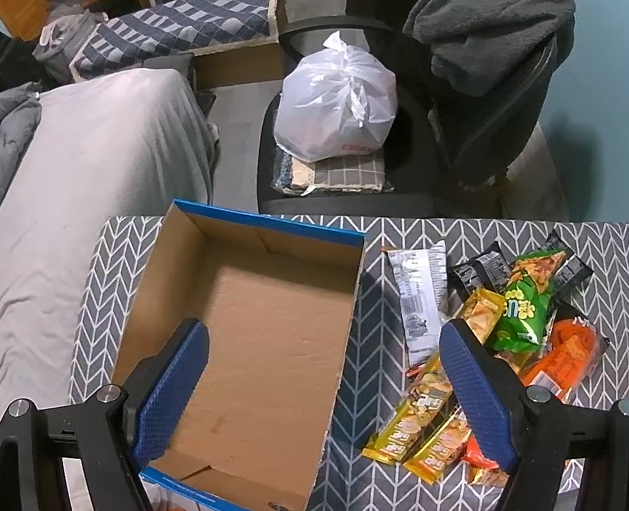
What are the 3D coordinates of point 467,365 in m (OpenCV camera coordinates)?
(0.047, 0.035, 0.096)

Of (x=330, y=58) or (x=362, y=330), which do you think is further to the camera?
(x=330, y=58)

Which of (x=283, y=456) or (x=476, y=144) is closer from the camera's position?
(x=283, y=456)

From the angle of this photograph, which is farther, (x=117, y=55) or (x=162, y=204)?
(x=117, y=55)

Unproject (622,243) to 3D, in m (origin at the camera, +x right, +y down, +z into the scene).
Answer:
(0.495, -0.007, 0.396)

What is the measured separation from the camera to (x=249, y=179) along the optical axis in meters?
1.347

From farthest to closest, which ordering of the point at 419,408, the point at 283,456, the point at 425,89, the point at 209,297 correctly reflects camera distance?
the point at 425,89, the point at 209,297, the point at 283,456, the point at 419,408

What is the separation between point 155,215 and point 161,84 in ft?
1.532

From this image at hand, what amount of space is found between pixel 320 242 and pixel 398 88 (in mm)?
653

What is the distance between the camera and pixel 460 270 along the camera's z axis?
0.399 m

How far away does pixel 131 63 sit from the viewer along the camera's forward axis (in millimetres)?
1304

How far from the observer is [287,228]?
359 millimetres

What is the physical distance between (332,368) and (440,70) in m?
0.499

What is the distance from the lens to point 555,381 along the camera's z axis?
10.58 inches

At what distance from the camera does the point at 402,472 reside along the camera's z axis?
0.343m

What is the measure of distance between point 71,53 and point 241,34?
1024 millimetres

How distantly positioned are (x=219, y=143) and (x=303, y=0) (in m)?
1.259

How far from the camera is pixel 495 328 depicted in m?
0.354

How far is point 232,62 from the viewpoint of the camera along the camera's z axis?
1.404 m

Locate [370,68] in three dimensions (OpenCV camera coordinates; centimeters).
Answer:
(11.7, -38.8, 64.4)

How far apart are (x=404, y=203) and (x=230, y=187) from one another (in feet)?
3.128

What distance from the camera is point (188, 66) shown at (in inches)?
50.27

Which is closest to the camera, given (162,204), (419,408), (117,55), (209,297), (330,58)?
(419,408)
